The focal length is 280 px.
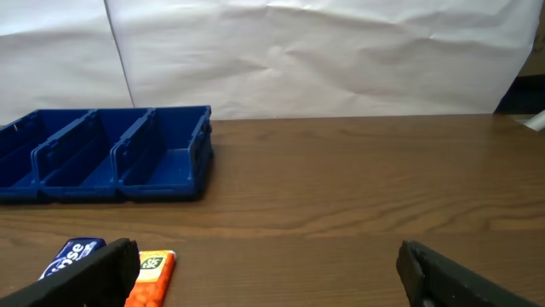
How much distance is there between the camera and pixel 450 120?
23.55 inches

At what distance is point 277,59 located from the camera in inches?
21.38

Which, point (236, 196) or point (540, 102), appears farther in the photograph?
point (540, 102)

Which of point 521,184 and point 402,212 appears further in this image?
point 521,184

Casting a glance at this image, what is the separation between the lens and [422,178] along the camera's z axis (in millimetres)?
420

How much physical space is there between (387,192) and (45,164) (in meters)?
0.458

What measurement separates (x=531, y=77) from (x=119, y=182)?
2.613 feet

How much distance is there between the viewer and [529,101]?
609 mm

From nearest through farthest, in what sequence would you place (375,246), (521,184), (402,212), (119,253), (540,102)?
(119,253)
(375,246)
(402,212)
(521,184)
(540,102)

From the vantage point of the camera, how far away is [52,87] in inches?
22.25

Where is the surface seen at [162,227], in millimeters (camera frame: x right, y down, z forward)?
(-133, 87, 339)

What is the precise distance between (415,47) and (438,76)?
0.085 meters

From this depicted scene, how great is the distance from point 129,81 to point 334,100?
42.3 cm

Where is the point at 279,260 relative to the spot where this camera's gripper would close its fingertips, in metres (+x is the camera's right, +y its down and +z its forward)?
(0.009, 0.080, 0.196)

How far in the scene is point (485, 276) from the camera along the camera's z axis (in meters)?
0.275

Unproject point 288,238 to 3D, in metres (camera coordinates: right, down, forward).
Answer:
(0.020, 0.095, 0.322)

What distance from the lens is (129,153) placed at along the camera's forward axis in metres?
0.373

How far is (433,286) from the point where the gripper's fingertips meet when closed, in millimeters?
51

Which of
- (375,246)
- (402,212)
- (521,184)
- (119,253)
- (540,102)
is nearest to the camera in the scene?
(119,253)

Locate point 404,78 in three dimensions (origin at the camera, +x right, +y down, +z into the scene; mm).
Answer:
(273, -160, 570)

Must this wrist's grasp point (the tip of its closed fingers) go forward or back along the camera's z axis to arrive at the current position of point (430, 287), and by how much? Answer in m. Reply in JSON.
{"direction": "back", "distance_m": 0.019}

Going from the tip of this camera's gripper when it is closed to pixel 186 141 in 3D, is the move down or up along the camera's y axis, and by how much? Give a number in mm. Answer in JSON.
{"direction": "up", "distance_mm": 57}

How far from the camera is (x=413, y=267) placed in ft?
0.294

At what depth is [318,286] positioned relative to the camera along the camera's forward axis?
26.9 centimetres

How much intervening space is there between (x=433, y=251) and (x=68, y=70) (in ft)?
2.218

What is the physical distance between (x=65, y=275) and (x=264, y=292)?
0.226m

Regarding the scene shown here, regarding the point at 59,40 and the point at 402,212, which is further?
the point at 59,40
